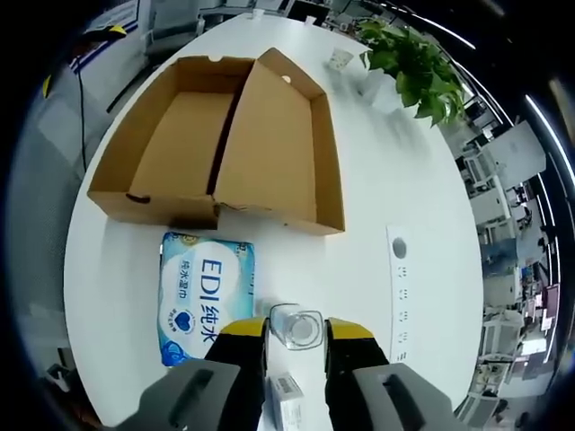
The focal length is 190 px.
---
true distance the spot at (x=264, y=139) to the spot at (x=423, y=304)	16.2 inches.
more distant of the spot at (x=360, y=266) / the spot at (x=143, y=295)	The spot at (x=360, y=266).
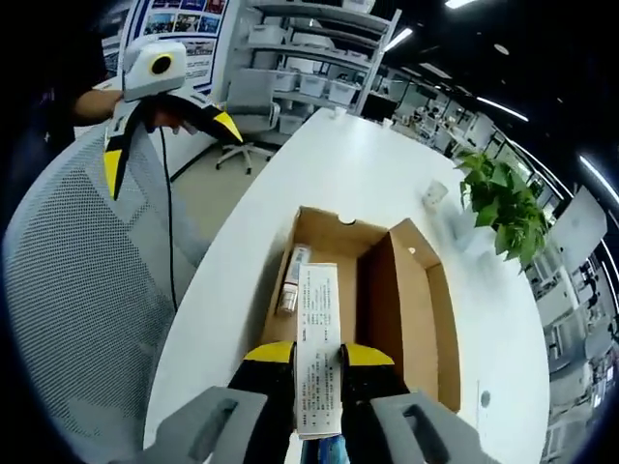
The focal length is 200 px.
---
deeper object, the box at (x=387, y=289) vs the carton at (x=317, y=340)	The box.
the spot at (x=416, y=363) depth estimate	8.3 inches.
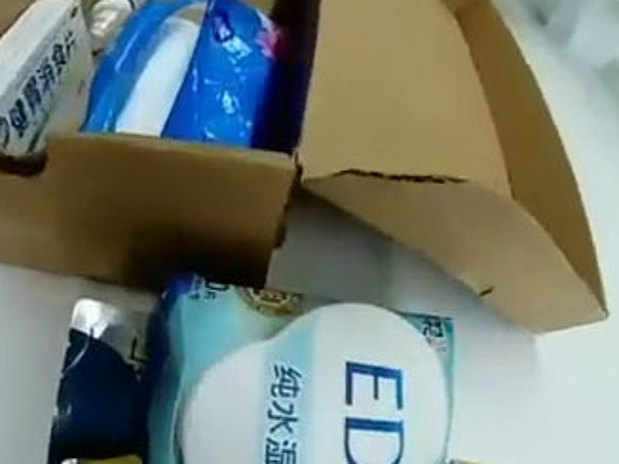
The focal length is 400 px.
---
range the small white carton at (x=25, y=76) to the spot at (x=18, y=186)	2.9 inches.
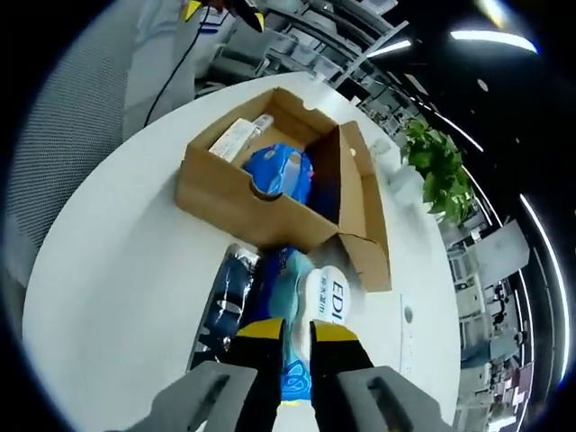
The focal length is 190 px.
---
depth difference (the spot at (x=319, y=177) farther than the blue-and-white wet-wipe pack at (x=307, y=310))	5.3 inches.
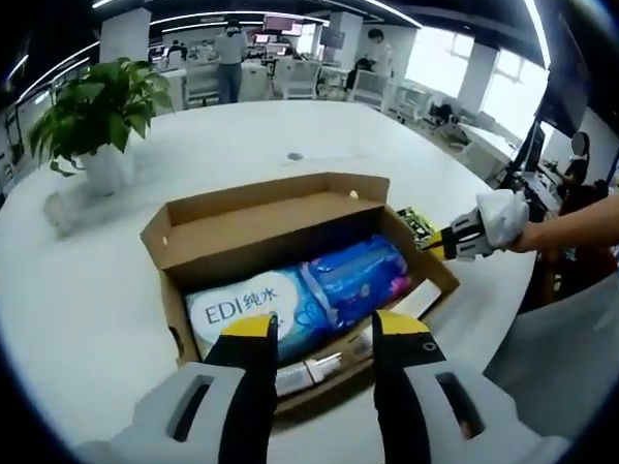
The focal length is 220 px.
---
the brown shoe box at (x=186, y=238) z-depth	9.5 inches.
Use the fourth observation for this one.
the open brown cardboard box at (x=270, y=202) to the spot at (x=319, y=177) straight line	5.5 inches.
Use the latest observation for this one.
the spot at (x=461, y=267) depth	13.5 inches.
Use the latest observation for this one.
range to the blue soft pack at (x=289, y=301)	8.1 inches.
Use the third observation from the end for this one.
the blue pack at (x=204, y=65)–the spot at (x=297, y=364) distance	4.6 inches.
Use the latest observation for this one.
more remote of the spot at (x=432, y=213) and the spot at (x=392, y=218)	The spot at (x=432, y=213).
